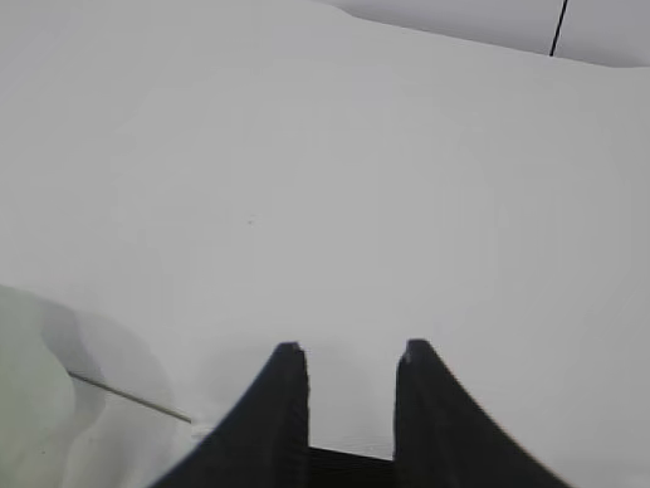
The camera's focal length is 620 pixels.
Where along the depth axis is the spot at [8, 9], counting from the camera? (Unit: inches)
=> I'd estimate 31.1 in.
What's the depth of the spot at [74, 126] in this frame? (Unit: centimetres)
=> The spot at [74, 126] sits about 59.3 cm away.
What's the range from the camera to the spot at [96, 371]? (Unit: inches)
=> Estimated at 15.4 in.
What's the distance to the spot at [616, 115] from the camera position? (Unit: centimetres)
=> It's roughly 60.3 cm from the lens.
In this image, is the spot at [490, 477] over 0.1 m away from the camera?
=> no
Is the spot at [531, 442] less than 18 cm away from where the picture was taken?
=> no
